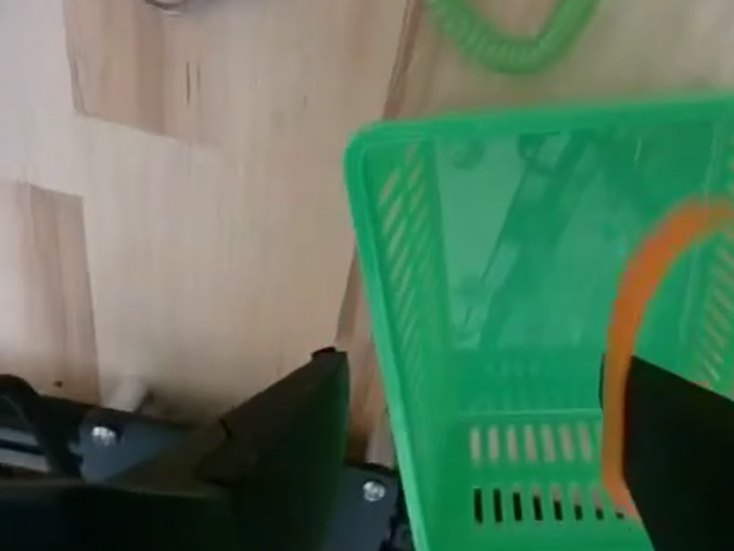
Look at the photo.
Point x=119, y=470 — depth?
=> 22.3 centimeters
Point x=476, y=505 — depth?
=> 19.3 centimeters
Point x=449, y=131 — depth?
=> 10.5 centimeters
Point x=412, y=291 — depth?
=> 15.5 centimeters
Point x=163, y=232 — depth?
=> 19.5 centimeters
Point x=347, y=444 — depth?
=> 23.7 centimeters
